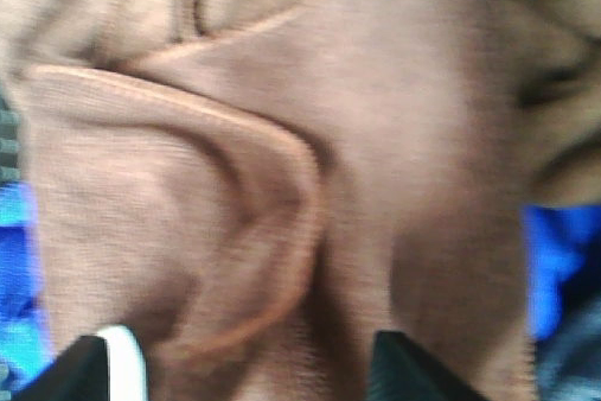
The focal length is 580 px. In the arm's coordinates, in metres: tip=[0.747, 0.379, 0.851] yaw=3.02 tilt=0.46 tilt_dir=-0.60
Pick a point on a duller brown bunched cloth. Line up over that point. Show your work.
Duller brown bunched cloth: at (571, 94)
Spot straight below the gripper: (263, 349)
Offset right in the picture ≈ 0.059 m
Offset up in the picture ≈ 0.059 m
Picture right, in the arm's axes = (cos(yaw), sin(yaw)) = (cos(3.02), sin(3.02)) = (-0.993, 0.121)
Picture up, in the arm's axes = (-sin(yaw), cos(yaw)) = (-0.121, -0.993)
Move = offset right · picture right + offset up · picture up = 0.059 · (-0.993, 0.121) + 0.059 · (-0.121, -0.993) = (-0.066, -0.051) m
New position = tip + move = (0.747, 0.379) + (-0.066, -0.051) = (0.681, 0.328) m
Distance to move = √((-0.066)² + (-0.051)²) = 0.083 m
Already lined up (within 0.02 m)? 0.083 ≥ 0.02, so no
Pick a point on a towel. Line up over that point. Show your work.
Towel: at (217, 201)
Spot straight below the gripper: (263, 349)
Offset right in the picture ≈ -0.021 m
Offset up in the picture ≈ 0.032 m
Picture right, in the arm's axes = (cos(yaw), sin(yaw)) = (cos(3.02), sin(3.02)) = (-0.993, 0.121)
Picture up, in the arm's axes = (-sin(yaw), cos(yaw)) = (-0.121, -0.993)
Move = offset right · picture right + offset up · picture up = -0.021 · (-0.993, 0.121) + 0.032 · (-0.121, -0.993) = (0.017, -0.034) m
New position = tip + move = (0.747, 0.379) + (0.017, -0.034) = (0.764, 0.345) m
Distance to move = √(0.017² + (-0.034)²) = 0.038 m
Already lined up (within 0.02 m)? 0.038 ≥ 0.02, so no
